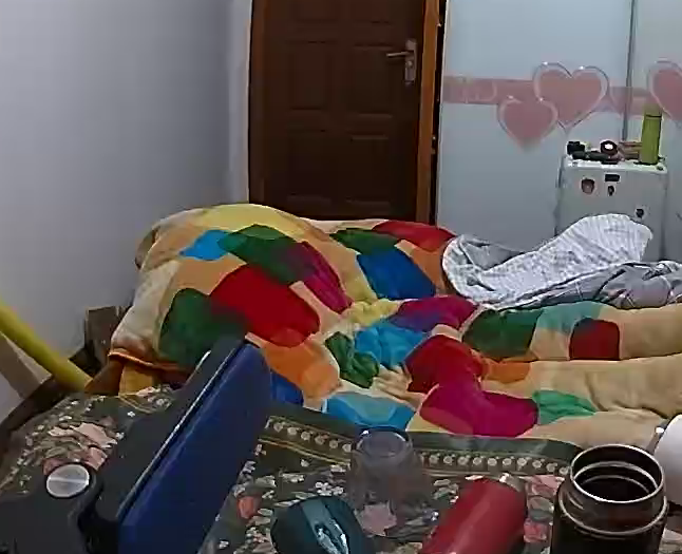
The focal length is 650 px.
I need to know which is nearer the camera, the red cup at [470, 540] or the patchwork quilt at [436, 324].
The red cup is nearer.
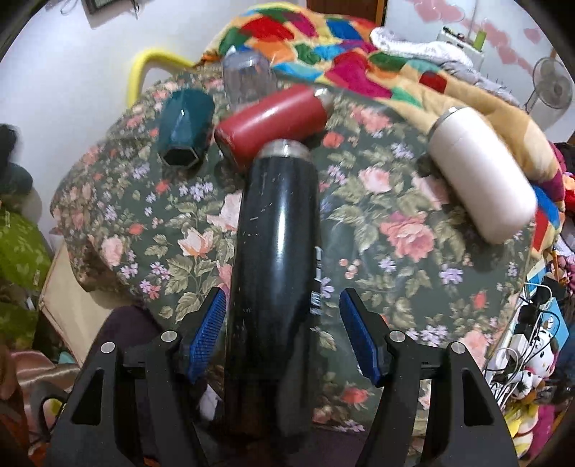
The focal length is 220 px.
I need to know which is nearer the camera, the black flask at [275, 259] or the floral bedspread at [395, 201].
The black flask is nearer.
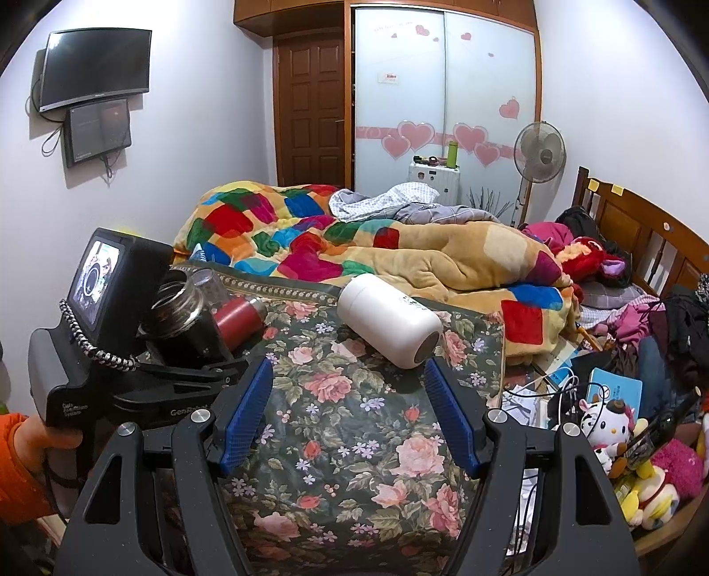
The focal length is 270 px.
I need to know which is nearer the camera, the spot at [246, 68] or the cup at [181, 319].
The cup at [181, 319] is nearer.
